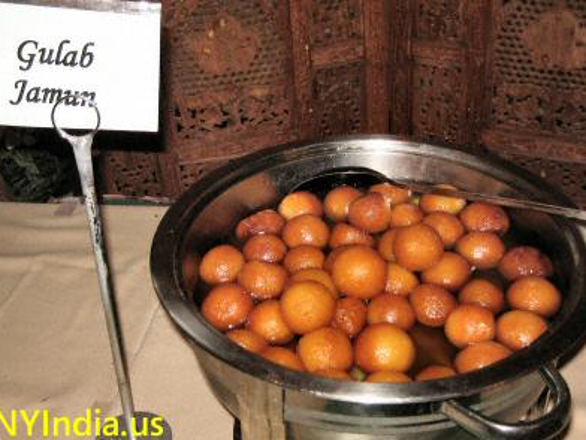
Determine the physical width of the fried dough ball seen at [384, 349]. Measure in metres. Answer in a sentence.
The real-world width of the fried dough ball seen at [384, 349] is close to 0.045 metres.
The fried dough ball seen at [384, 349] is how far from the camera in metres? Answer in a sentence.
The estimated depth of the fried dough ball seen at [384, 349] from the camera is 0.756 metres.
